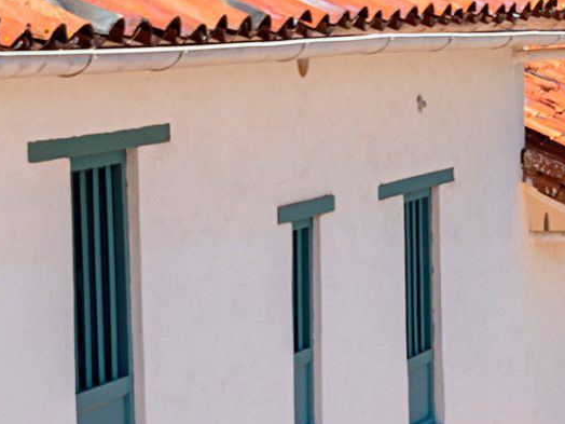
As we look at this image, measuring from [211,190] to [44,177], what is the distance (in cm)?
85

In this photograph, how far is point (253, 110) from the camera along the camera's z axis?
6.12 metres

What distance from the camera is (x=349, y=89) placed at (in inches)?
266

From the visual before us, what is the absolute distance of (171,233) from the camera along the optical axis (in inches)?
225

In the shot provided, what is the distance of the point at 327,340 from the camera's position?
6.81m

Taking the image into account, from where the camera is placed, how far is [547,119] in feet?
30.1

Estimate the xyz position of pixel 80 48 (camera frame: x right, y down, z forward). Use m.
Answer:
(-0.46, -0.38, 4.56)

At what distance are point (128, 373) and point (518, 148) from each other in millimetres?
3185

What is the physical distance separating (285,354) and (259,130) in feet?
2.65

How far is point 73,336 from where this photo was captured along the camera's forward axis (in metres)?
5.39

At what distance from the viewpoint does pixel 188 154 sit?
18.9 ft

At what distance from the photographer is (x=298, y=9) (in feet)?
18.7

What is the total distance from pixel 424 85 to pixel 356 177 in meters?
0.68

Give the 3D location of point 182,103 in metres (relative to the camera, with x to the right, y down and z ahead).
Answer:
(-0.28, -0.32, 5.71)

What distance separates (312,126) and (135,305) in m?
1.16

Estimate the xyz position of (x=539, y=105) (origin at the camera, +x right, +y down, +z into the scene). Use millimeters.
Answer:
(1260, -528, 9468)

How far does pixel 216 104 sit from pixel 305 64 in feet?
1.86

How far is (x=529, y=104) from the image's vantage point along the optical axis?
31.0 ft
